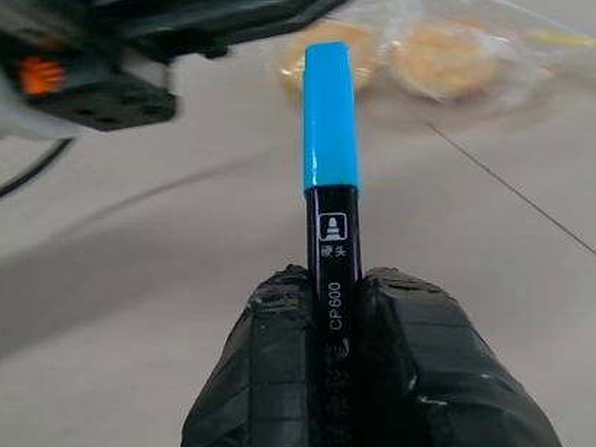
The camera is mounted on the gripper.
Operator: Estimate, in the real 3D scene, the distance from the spot at column 401, row 80 to the blue-capped pen located at column 329, row 169.
Robot: 26.7 centimetres
Operator: Which has the lower depth value, the spot at column 401, row 80 or the blue-capped pen located at column 329, row 169?
Robot: the blue-capped pen located at column 329, row 169
Operator: how far away is the spot at column 76, row 420 from the camera in this shot
Robot: 20.7 centimetres
Operator: Depth estimate for the spot at column 228, row 421, please.
Robot: 6.0 centimetres
Operator: Can you tell how far the spot at column 435, row 388 is from the camera?
Robot: 6.1 centimetres
